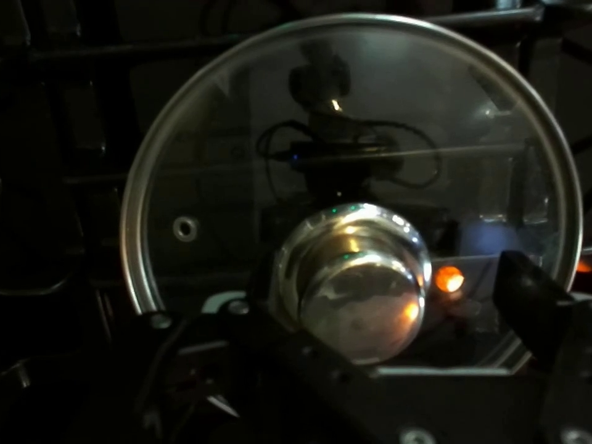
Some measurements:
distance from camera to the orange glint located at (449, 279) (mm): 209
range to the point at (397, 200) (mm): 197
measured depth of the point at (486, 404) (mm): 87
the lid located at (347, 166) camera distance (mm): 191
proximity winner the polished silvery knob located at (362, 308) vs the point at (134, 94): polished silvery knob located at (362, 308)
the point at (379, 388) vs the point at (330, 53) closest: point at (379, 388)
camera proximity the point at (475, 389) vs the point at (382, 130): point at (475, 389)
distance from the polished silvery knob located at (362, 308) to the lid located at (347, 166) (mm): 65
